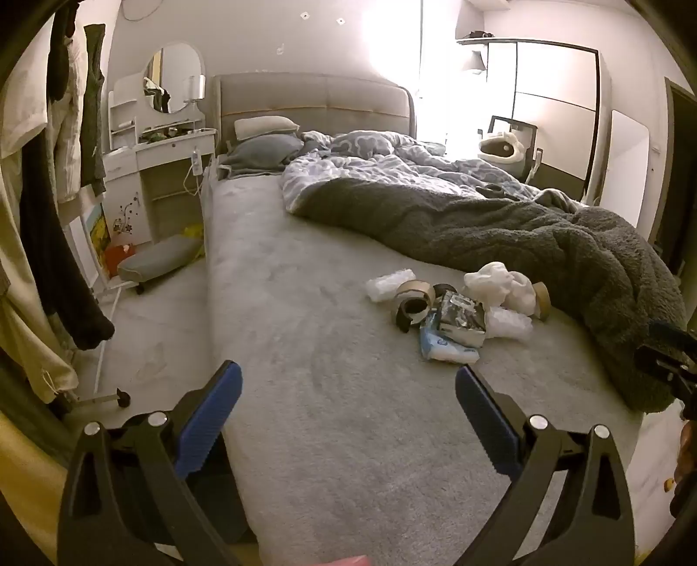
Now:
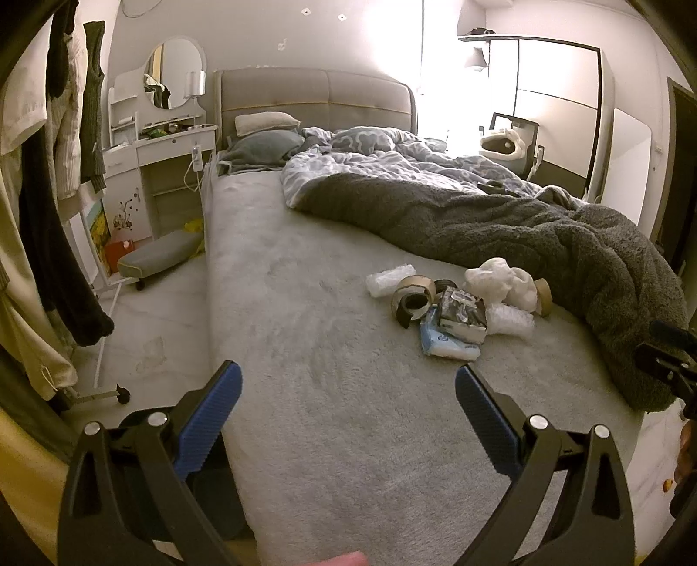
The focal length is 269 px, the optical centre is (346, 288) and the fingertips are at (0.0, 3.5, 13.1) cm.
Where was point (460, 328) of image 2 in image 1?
[459, 332]
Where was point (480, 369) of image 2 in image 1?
[480, 371]
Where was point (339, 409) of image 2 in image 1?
[339, 413]
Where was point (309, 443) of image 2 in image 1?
[310, 446]
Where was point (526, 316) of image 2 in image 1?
[524, 319]
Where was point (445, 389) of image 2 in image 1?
[444, 392]
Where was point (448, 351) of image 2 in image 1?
[447, 355]
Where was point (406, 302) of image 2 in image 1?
[405, 307]
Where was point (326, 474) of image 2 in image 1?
[328, 477]
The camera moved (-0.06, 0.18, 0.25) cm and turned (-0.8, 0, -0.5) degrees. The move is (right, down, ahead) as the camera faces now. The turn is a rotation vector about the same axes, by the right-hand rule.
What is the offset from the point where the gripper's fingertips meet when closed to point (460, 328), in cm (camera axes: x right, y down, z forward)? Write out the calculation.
Match in image 1: (459, 332)
Lens distortion: small
With the camera's turn undone = (459, 332) rotated by (0.8, 0, 0.5) degrees = (458, 329)
Parallax in x = 458 − 460 = -2 px, too small to triangulate
Depth ≈ 24.7 cm
Right of the camera ≈ 11.3 cm
Down from the camera ≈ 4.0 cm
From the fingertips = (right, down, depth) − fingertips = (11.3, 4.0, 24.7) − (0.0, 3.5, 13.1) = (11.3, 0.5, 11.6) cm
Between the fingers? no
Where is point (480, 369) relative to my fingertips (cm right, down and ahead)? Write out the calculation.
Match in image 1: (480, 371)
Lens distortion: too large to triangulate
Depth ≈ 23.3 cm
Right of the camera ≈ 13.2 cm
Down from the camera ≈ 8.1 cm
From the fingertips = (right, down, depth) − fingertips = (13.2, 8.1, 23.3) − (0.0, 3.5, 13.1) = (13.2, 4.6, 10.2) cm
Between the fingers? no
